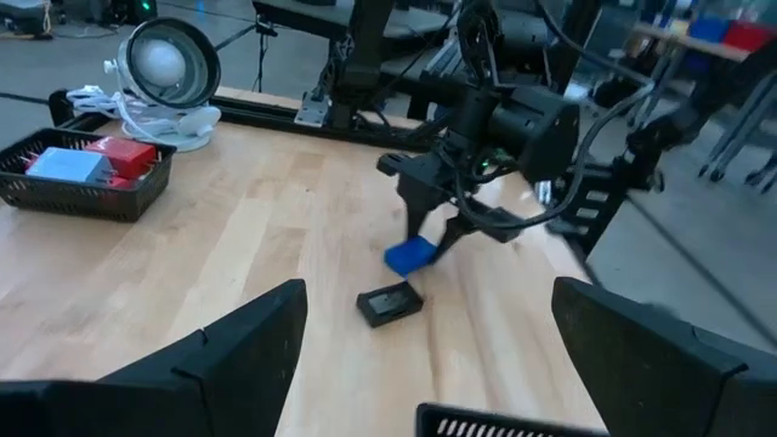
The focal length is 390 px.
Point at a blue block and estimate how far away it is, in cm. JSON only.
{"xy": [410, 254], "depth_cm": 46.1}
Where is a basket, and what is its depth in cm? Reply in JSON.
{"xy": [28, 192], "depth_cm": 40.4}
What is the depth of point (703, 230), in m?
2.59
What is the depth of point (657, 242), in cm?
235.4
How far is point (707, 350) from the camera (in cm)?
6.5
